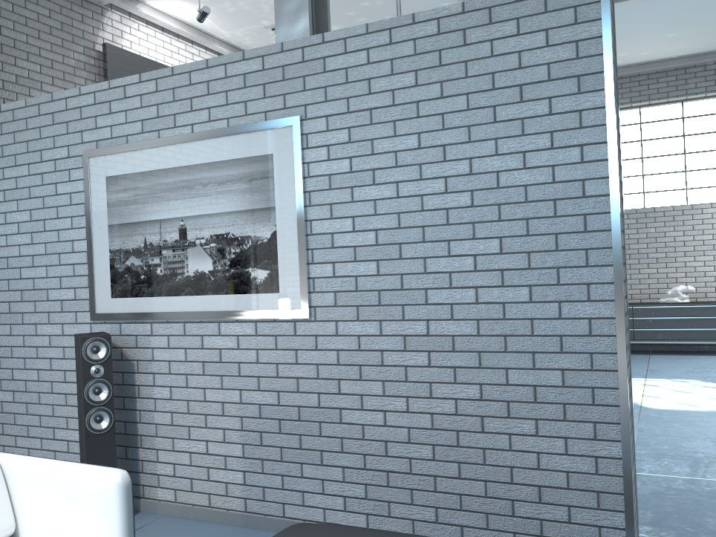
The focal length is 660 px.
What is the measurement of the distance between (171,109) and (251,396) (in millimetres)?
1633

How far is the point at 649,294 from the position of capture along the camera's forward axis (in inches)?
367

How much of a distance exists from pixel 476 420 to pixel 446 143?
49.1 inches

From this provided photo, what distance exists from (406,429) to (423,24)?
1.87 meters

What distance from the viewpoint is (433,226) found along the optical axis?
3011 mm

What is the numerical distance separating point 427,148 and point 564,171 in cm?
62

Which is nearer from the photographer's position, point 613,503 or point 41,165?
point 613,503

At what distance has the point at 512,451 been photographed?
9.44ft

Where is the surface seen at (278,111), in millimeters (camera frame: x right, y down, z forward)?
(-406, -797, 3352)

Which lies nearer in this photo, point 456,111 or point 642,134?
point 456,111

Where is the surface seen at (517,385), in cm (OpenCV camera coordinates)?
(69, 51, 286)

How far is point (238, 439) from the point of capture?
11.5 feet

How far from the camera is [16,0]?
17.5ft

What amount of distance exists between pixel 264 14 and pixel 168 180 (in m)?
3.79

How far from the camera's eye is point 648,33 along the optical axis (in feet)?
26.0

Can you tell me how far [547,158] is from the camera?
279cm

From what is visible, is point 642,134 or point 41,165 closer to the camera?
point 41,165

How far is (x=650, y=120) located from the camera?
945 centimetres

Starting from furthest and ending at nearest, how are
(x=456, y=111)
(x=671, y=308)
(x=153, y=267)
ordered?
(x=671, y=308), (x=153, y=267), (x=456, y=111)

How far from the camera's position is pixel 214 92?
3520 mm

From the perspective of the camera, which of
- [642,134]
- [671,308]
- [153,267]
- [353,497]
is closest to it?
[353,497]

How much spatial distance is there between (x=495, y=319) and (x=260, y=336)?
1.24m

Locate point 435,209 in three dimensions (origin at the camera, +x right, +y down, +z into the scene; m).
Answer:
(0.35, -0.27, 3.00)
